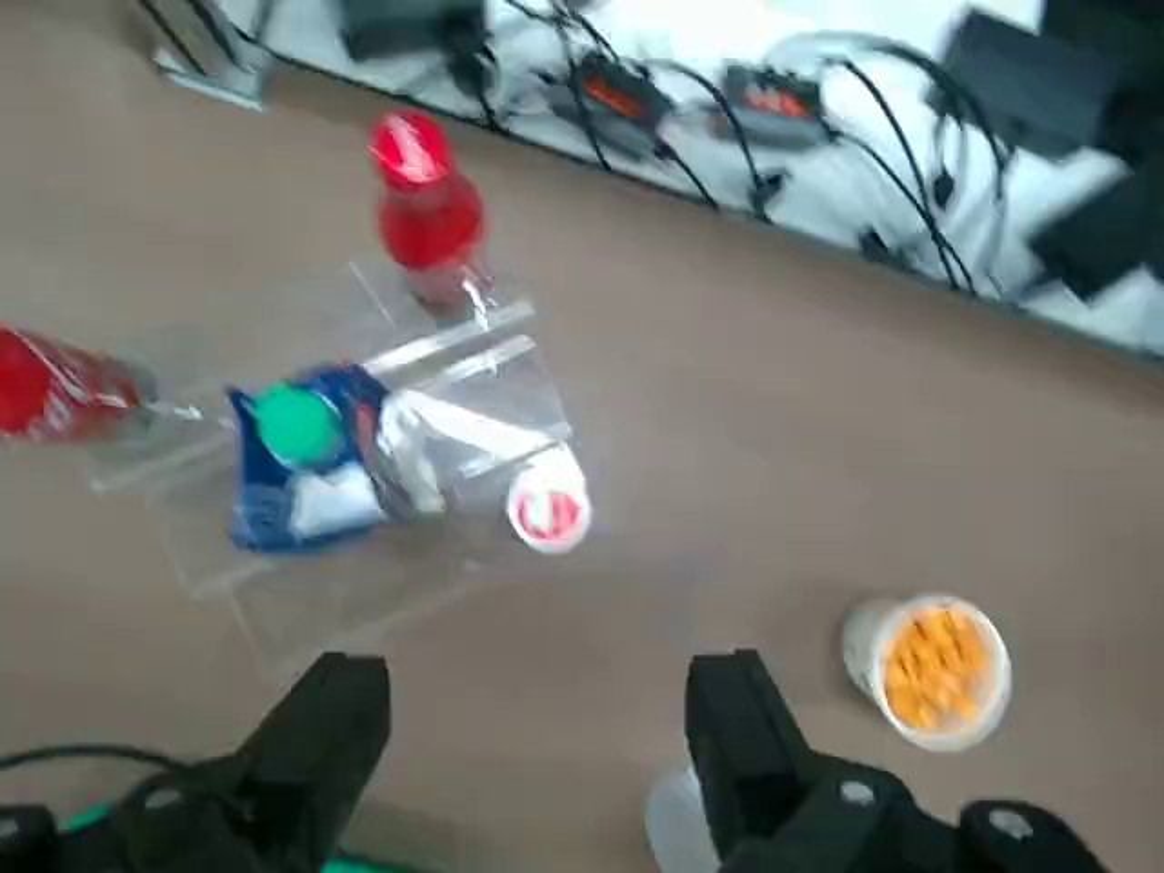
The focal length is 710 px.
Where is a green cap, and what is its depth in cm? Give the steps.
Position in the image: (301, 431)
Edges: (289, 386), (307, 464)
Span in the image = sqrt((307 - 289)^2 + (464 - 386)^2) = 80 px
Real span: about 3.6 cm
Distance = focal length * real span / span in the image = 710 * 3.6 / 80 = 31.9 cm
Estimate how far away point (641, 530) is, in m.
0.608
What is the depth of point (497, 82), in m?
0.597
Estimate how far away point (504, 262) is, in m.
0.599
